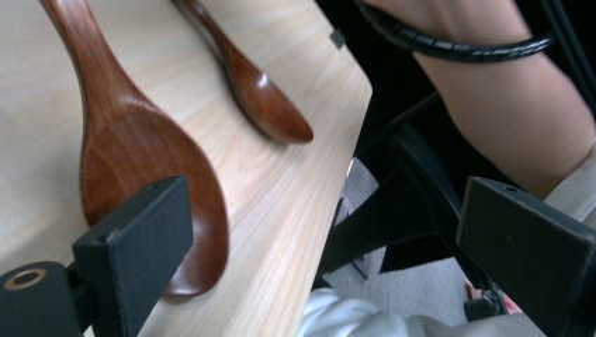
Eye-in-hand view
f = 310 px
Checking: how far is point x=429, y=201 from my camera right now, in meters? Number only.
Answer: 0.347
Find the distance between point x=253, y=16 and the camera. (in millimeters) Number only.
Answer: 244
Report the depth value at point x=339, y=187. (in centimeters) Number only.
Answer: 22.5
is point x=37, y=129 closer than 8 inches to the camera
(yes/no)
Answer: Yes.
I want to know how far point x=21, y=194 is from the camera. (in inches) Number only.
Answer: 3.4
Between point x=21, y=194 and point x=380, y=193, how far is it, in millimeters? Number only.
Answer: 354
